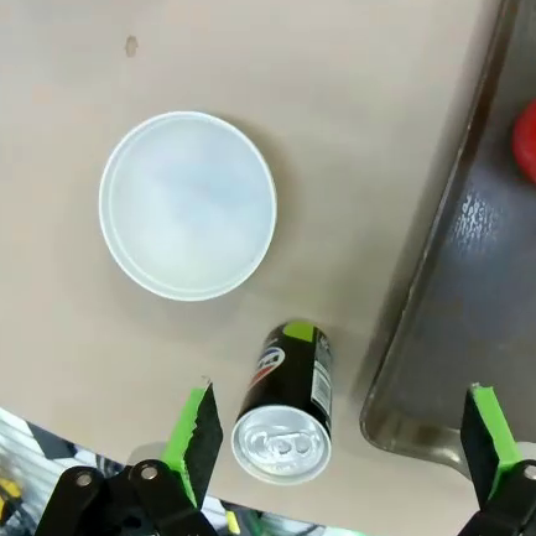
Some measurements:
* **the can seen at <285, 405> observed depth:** 21.3 centimeters
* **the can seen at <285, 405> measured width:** 4.7 centimeters
